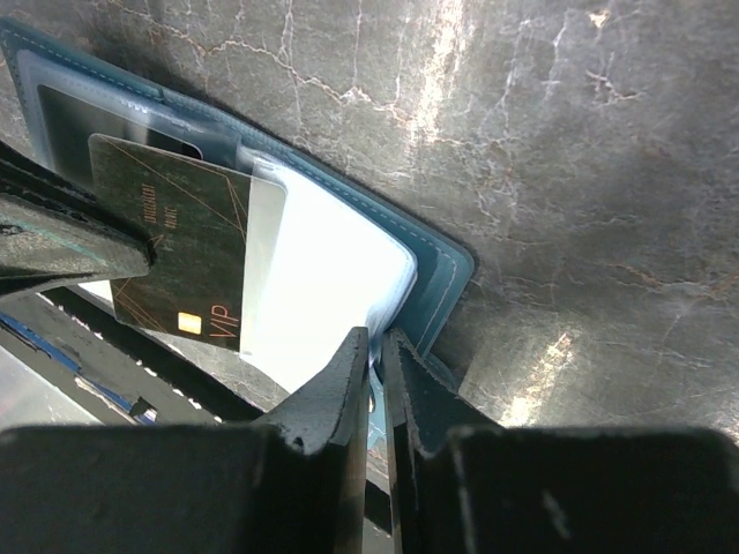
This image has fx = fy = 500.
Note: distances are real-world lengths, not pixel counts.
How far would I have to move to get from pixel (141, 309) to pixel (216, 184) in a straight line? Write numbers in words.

sixty-eight millimetres

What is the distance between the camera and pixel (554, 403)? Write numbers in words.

one hundred thirty-eight millimetres

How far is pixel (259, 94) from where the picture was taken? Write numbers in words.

one hundred thirty-five millimetres

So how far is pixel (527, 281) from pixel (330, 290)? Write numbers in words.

sixty-one millimetres

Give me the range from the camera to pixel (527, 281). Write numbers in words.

one hundred twenty-two millimetres

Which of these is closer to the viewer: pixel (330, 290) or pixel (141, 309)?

pixel (330, 290)

